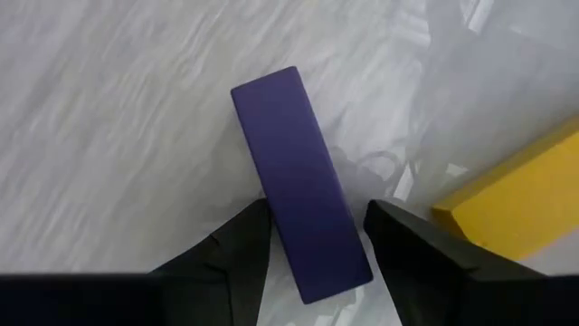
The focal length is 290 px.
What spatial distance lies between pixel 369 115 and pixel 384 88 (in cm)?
1.0

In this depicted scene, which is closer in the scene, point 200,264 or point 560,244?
point 200,264

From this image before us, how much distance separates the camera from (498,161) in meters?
0.10

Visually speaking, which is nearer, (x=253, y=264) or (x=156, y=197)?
(x=253, y=264)

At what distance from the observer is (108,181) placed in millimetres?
100

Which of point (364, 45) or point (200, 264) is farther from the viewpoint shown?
point (364, 45)

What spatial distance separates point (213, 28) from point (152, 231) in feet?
0.24

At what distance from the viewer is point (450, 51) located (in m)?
0.10

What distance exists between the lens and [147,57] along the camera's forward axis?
102mm

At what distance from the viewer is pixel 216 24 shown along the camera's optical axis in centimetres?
10.2

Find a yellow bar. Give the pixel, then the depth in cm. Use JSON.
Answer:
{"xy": [519, 196], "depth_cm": 8.5}

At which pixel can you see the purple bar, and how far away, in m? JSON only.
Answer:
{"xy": [298, 181], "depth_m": 0.086}

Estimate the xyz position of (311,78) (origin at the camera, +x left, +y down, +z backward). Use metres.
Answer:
(-0.008, -0.029, -0.099)

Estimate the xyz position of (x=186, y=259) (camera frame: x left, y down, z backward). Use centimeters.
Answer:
(2.2, 2.1, -6.3)

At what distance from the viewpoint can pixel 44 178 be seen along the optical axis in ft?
0.33

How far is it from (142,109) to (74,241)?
0.05 meters

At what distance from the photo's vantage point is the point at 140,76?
0.10m

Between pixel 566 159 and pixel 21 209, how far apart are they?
177 mm

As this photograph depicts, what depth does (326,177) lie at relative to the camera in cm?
8.6

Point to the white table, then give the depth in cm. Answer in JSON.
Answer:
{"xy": [108, 136], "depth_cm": 10.1}
